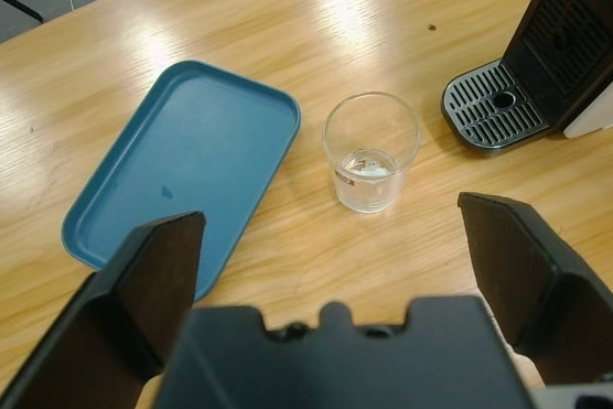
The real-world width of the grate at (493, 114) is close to 7 centimetres.
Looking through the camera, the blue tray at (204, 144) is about 34 centimetres away.
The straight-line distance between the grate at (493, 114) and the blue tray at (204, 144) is 28 centimetres.
